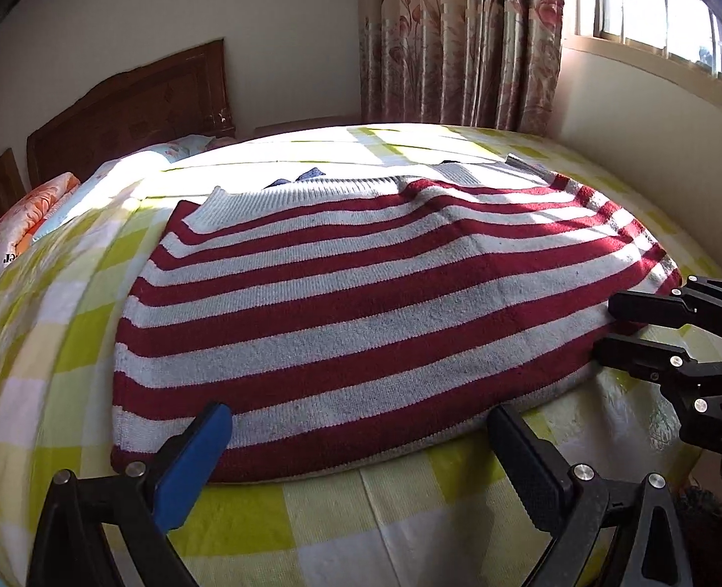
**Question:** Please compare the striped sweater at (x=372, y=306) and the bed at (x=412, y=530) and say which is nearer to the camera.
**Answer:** the bed

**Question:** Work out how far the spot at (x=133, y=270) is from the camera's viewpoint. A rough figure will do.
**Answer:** approx. 19 cm

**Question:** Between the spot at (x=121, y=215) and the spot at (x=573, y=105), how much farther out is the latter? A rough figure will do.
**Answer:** approx. 17 cm

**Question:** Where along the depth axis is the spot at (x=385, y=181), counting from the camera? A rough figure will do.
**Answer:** approx. 23 cm

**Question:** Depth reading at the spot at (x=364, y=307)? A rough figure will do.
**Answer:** approx. 14 cm

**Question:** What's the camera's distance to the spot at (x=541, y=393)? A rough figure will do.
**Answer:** approx. 11 cm

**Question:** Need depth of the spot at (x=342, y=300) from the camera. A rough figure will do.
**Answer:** approx. 14 cm

